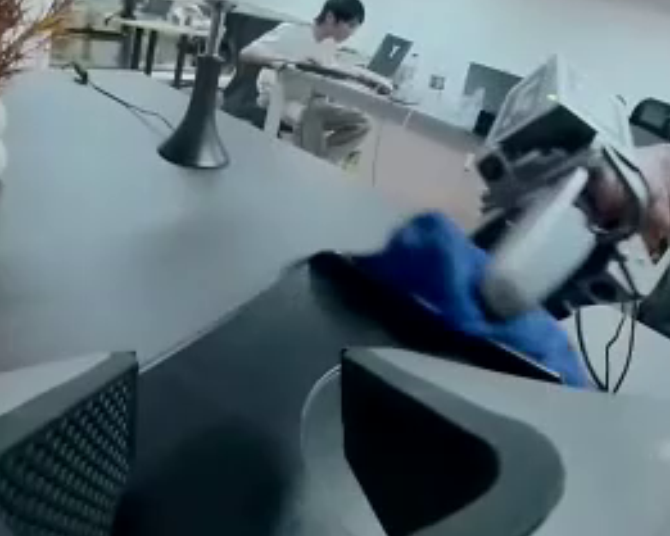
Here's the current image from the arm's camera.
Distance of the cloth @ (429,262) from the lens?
About 7.6 in from the camera.
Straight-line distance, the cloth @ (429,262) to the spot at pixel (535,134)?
Straight line: 5.1 in.
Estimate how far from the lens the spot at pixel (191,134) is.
Roughly 17.1 in from the viewpoint.
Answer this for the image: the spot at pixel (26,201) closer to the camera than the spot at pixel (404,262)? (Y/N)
N
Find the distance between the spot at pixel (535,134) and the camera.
The camera is 9.5 in from the spot at pixel (535,134).
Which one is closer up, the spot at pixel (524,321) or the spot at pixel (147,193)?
the spot at pixel (524,321)
